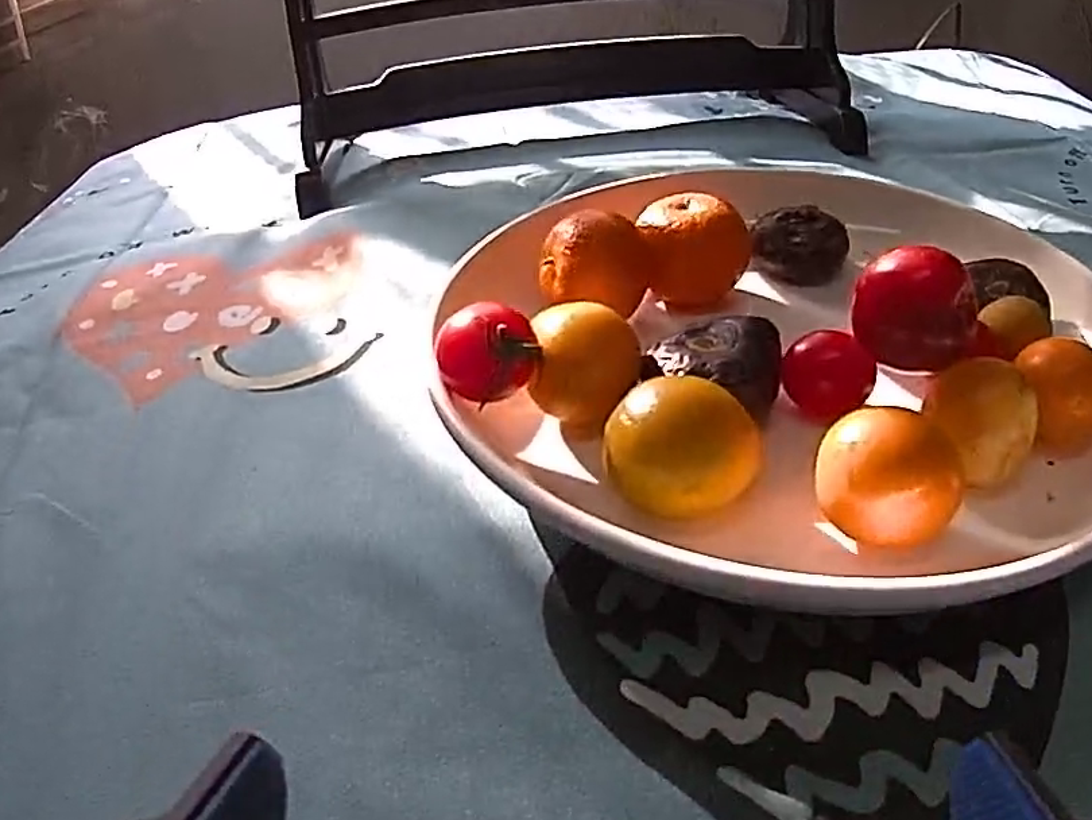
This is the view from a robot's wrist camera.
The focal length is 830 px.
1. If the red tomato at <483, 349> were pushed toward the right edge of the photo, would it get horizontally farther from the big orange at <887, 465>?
No.
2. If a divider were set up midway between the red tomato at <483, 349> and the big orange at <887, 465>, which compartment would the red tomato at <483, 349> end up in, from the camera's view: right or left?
Left.
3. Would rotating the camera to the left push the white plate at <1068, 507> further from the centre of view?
Yes.
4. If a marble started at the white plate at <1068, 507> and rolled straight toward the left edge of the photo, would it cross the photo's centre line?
Yes.
